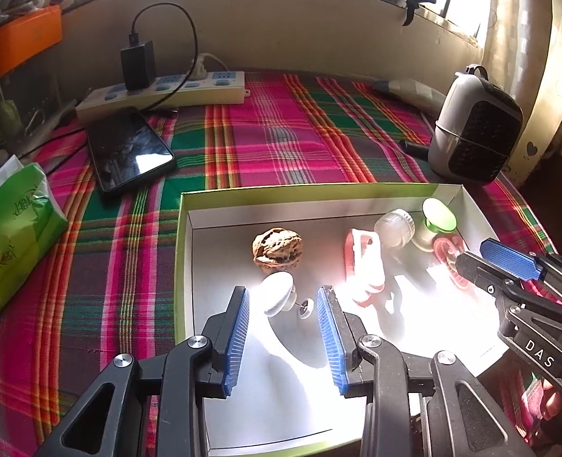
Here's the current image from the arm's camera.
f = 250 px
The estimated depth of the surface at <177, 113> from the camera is 27.5 cm.
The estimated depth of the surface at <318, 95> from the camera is 35.5 cm.
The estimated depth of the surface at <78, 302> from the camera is 12.5 cm.
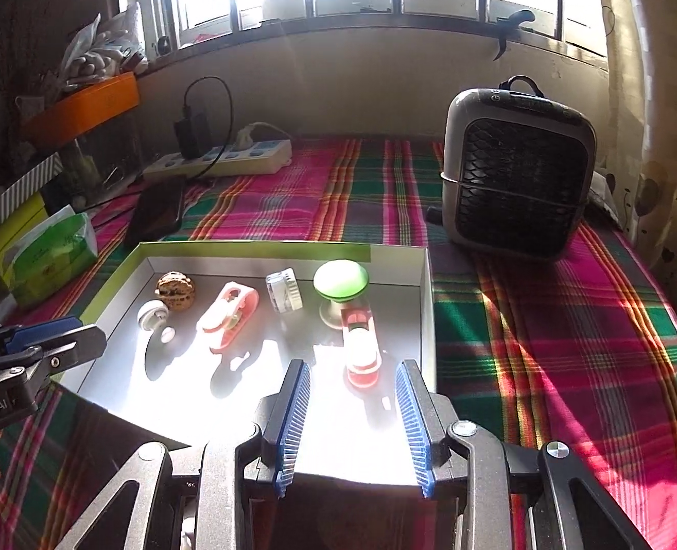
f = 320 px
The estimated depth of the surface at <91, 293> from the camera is 25.5 cm.
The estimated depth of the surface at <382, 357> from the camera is 18.1 cm.
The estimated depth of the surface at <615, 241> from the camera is 25.4 cm.
